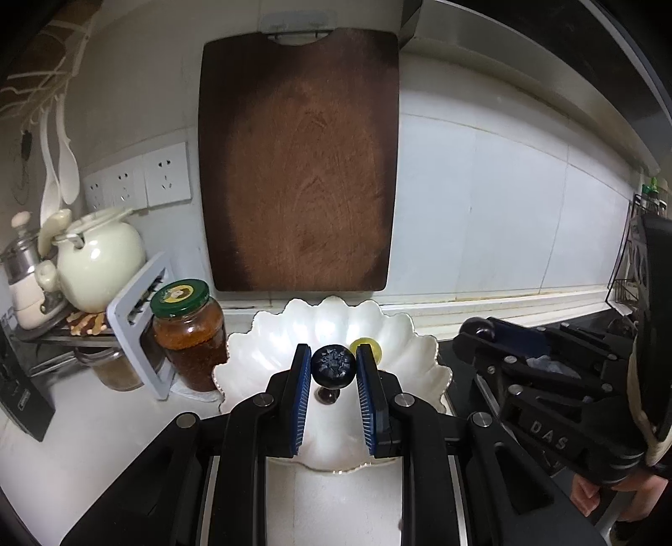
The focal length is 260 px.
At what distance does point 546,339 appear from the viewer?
0.125 m

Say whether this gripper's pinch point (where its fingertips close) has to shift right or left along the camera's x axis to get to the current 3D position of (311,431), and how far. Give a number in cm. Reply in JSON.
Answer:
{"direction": "left", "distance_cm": 2.5}

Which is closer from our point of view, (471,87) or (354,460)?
(354,460)

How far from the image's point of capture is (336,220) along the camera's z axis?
0.339 m

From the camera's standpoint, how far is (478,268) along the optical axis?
16.68 inches

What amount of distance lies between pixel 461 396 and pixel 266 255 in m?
0.345

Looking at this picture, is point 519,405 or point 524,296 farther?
point 524,296

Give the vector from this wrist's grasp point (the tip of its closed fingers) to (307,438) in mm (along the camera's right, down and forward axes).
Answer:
(-30, 142, 130)

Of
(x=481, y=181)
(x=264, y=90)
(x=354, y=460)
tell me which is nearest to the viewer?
(x=354, y=460)

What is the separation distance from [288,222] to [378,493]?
34.9cm

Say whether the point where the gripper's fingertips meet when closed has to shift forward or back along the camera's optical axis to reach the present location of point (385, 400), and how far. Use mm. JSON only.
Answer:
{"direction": "back", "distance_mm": 52}

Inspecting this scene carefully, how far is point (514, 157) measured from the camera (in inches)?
12.66

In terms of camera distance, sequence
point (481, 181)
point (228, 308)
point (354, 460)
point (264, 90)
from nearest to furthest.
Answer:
point (354, 460), point (264, 90), point (481, 181), point (228, 308)

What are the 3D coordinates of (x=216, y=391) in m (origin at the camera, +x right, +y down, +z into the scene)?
(-0.166, 0.151, 0.319)

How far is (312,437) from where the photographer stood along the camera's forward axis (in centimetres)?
26.3

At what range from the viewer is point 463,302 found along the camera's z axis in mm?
450

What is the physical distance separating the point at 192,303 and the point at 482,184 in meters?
0.454

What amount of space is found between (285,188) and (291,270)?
0.118 metres

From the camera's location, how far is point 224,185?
1.002 feet

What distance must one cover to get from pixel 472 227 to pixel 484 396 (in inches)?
10.69

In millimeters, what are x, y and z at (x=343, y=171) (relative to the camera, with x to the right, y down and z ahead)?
(14, -145, 308)

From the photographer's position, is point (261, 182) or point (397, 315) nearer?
point (261, 182)

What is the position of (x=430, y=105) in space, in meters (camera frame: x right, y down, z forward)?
(0.140, -0.259, 0.287)

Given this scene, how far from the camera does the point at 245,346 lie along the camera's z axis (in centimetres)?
33.5

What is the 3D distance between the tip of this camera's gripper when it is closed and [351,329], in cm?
28.4

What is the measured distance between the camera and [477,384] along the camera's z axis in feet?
1.055

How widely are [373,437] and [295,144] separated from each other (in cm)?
31.8
